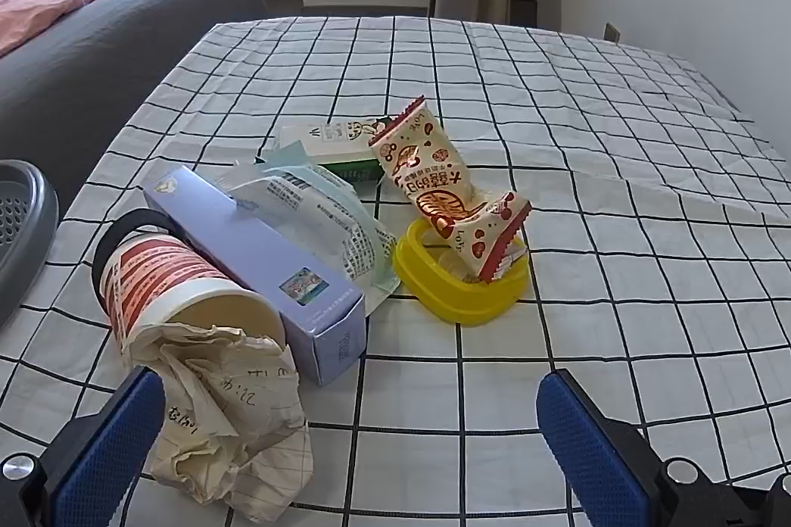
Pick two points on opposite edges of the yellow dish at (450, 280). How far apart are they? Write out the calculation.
True span ≈ 7.3 cm
Edges: (393, 260), (524, 291)
Span in the image = √((524 - 393)² + (291 - 260)²) = 135 px
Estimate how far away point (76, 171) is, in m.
0.604
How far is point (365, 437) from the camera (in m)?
0.190
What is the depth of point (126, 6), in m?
0.713
